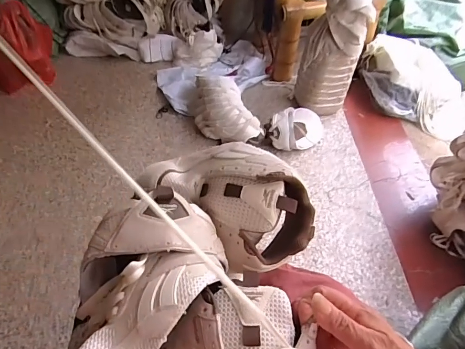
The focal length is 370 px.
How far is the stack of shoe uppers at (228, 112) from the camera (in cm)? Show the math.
Edge pixels: (202, 74), (244, 142)
Real size: about 29.6 cm
Size in pixels = sqrt((244 - 202)^2 + (142 - 74)^2) = 80 px
Distance = focal length * real size / size in pixels = 370 * 29.6 / 80 = 136.9 cm
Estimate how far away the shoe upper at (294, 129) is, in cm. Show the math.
Edge pixels: (266, 128), (323, 128)
Real size: about 20.6 cm
Size in pixels = 323 - 266 = 57 px
Distance = focal length * real size / size in pixels = 370 * 20.6 / 57 = 133.7 cm
